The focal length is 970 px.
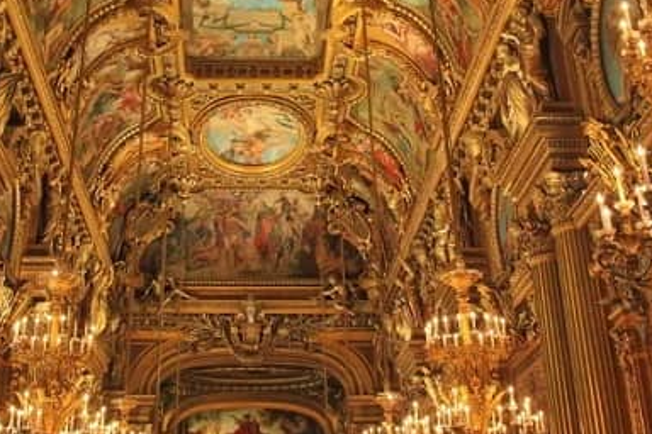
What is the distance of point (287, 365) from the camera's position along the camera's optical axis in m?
24.5

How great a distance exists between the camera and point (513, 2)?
1237 cm

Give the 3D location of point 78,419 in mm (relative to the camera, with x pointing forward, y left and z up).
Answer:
(9718, 2453, -2001)

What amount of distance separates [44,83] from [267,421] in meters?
15.2

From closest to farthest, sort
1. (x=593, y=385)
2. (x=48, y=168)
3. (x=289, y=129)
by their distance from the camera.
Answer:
(x=593, y=385)
(x=48, y=168)
(x=289, y=129)

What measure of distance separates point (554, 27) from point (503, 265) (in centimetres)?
402

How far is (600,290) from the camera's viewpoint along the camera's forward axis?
10933 mm

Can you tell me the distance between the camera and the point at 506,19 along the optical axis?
12.7m

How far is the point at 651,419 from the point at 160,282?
13472 millimetres

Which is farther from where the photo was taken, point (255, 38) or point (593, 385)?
point (255, 38)

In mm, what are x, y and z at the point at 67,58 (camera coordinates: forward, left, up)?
(15031, 4095, 2502)

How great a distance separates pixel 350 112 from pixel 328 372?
7.31 meters

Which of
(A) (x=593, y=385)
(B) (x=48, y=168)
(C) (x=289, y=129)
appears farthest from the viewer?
(C) (x=289, y=129)

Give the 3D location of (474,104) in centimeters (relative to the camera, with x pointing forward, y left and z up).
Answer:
(1458, -220, 169)

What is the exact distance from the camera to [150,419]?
72.9 feet

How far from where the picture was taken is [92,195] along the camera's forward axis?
19.0 metres

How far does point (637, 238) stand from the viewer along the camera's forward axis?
4.94 meters

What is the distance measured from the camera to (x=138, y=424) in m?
22.0

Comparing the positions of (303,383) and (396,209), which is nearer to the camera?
(396,209)

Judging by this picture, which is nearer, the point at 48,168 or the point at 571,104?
the point at 571,104

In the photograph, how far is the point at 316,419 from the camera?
85.6 ft

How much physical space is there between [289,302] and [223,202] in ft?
9.52

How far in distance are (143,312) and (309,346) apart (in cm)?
401
